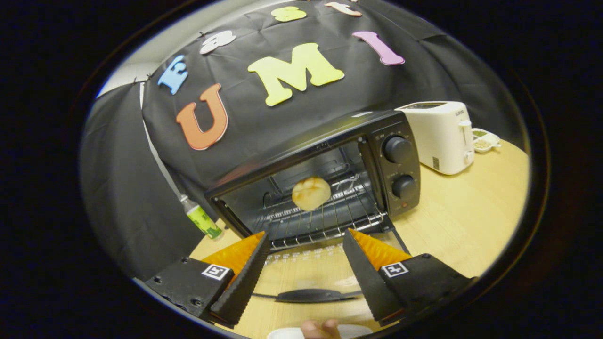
* **the bottle at (202, 219) behind the pale round bun at (311, 192) (depth):** 13.4 cm
* **the point at (403, 235) vs the point at (384, 93) nearer:** the point at (403, 235)
* **distance camera to the point at (332, 243):** 23.1 cm
* **camera distance difference the point at (204, 127) vs the point at (361, 214):** 31.6 cm
* **the point at (332, 243) to the bottle at (202, 219) dist:** 36.9 cm
* **front-most of the point at (368, 92), the point at (357, 132):** the point at (357, 132)
